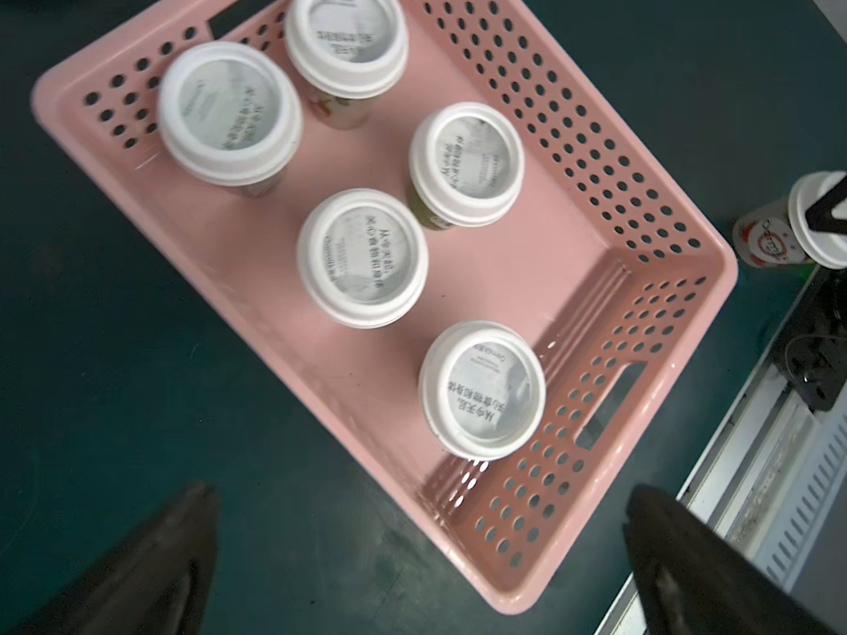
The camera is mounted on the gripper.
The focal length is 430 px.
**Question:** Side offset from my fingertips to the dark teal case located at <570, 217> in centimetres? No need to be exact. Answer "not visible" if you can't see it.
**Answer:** not visible

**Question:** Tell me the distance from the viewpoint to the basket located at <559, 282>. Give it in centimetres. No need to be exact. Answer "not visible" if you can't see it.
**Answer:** 34

